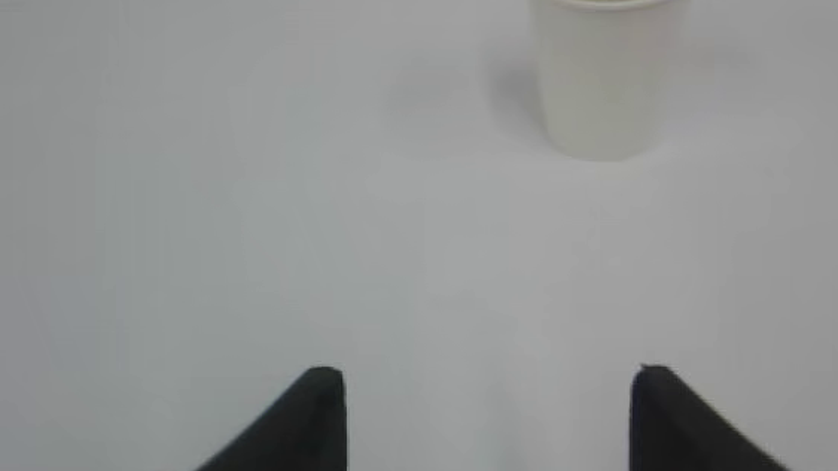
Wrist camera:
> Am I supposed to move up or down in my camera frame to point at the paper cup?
up
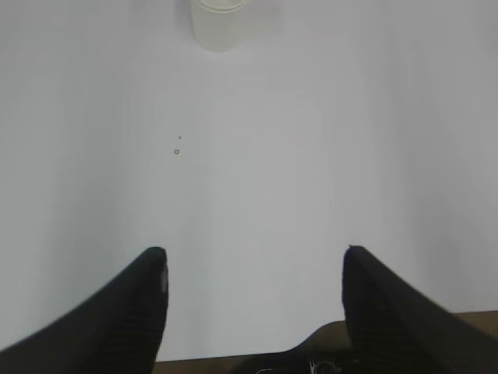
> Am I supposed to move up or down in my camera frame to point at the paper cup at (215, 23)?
up
